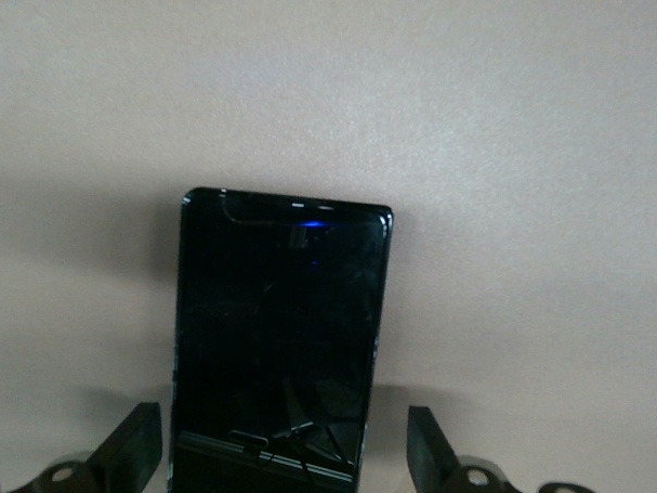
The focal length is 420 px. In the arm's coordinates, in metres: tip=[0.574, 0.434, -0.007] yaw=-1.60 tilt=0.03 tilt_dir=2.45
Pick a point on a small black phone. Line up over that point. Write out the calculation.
Small black phone: at (283, 273)
Spot straight below the gripper: (287, 414)
Gap right in the image ≈ 0.001 m
Gap up in the image ≈ 0.060 m
Image right, in the arm's axes = (cos(yaw), sin(yaw)) = (cos(-1.60), sin(-1.60)) = (-0.029, -1.000)
Image up, in the arm's axes = (-sin(yaw), cos(yaw)) = (1.000, -0.029)
Move = gap right × image right + gap up × image up = 0.001 × (-0.029, -1.000) + 0.060 × (1.000, -0.029) = (0.060, -0.003) m
Goal = tip + move = (0.574, 0.434) + (0.060, -0.003) = (0.634, 0.431) m
Distance to move = √(0.060² + (-0.003)²) = 0.060 m
Already lined up (within 0.02 m)? 0.060 ≥ 0.02, so no
